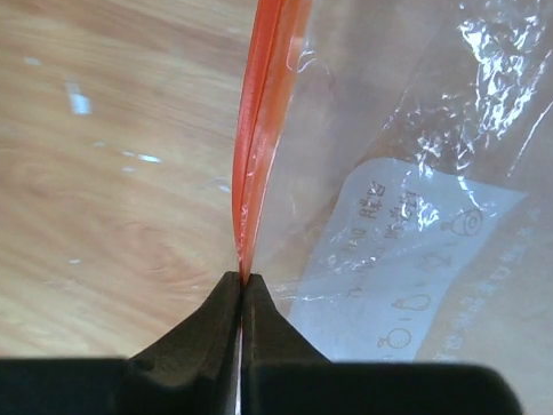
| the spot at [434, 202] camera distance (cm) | 18 |
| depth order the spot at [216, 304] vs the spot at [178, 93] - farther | spot at [178, 93] |
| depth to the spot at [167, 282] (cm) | 23 |
